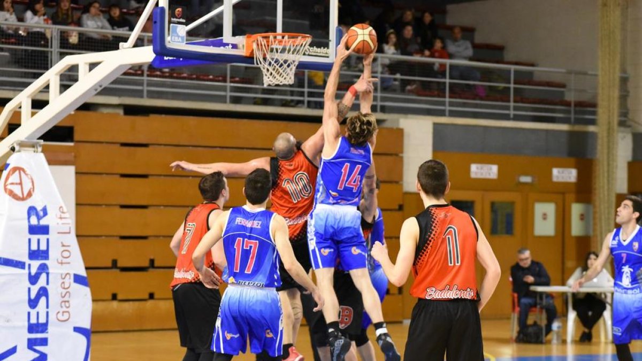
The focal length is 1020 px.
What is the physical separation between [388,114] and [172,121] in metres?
3.79

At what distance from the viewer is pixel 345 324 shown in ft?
29.1

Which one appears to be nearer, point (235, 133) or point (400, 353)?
point (400, 353)

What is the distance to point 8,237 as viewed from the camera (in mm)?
6719

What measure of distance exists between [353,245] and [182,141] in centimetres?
753

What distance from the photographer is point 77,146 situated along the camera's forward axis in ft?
48.3

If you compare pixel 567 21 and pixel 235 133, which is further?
pixel 567 21

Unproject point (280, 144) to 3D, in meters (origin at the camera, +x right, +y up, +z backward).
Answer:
(-0.35, 0.31, -8.73)

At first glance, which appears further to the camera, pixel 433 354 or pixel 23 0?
pixel 23 0

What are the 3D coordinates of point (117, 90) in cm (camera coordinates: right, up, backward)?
(-302, 134, -1510)

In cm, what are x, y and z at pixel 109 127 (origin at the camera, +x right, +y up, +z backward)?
(-310, 77, -1487)

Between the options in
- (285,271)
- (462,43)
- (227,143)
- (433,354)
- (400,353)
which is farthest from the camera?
(462,43)

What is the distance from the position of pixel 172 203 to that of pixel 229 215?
843 cm

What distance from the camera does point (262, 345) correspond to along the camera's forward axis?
7.26 m

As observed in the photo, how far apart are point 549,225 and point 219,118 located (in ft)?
21.9

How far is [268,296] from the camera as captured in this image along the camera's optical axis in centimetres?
720

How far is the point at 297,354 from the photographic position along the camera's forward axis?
8281mm

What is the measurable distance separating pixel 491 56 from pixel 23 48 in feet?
34.0

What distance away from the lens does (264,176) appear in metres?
7.17

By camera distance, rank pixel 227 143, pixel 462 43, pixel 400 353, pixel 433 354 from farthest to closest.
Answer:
1. pixel 462 43
2. pixel 227 143
3. pixel 400 353
4. pixel 433 354

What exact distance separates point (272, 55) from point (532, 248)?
10.6m

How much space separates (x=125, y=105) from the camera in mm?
15211

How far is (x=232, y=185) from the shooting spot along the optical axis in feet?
52.0
